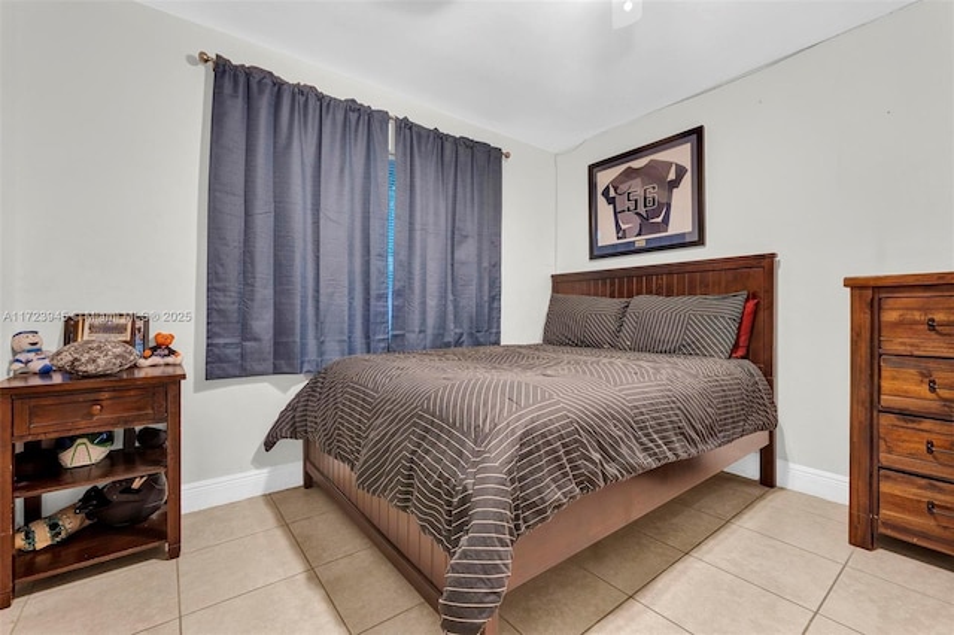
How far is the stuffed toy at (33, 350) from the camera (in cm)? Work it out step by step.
Edges: (31, 330), (31, 373)
Physical span ≈ 16.4 cm
Apparent span = 373 − 330 = 43 px
Focal length ≈ 420 px
Depth = focal length × physical span ÷ apparent span = 420 × 16.4 ÷ 43 = 160.2 cm
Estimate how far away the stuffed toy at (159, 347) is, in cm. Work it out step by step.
Edges: (137, 361), (182, 361)
Physical span ≈ 19.1 cm
Apparent span = 182 − 137 = 45 px
Depth = focal length × physical span ÷ apparent span = 420 × 19.1 ÷ 45 = 178.3 cm
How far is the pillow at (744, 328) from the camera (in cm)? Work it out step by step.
Edges: (754, 297), (737, 358)
Physical span ≈ 35.4 cm
Apparent span = √((754 − 737)² + (358 − 297)²) = 63 px
Depth = focal length × physical span ÷ apparent span = 420 × 35.4 ÷ 63 = 236.0 cm
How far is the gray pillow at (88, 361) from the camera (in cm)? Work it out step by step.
Edges: (49, 360), (139, 356)
Physical span ≈ 31.7 cm
Apparent span = √((139 − 49)² + (360 − 356)²) = 90 px
Depth = focal length × physical span ÷ apparent span = 420 × 31.7 ÷ 90 = 147.9 cm
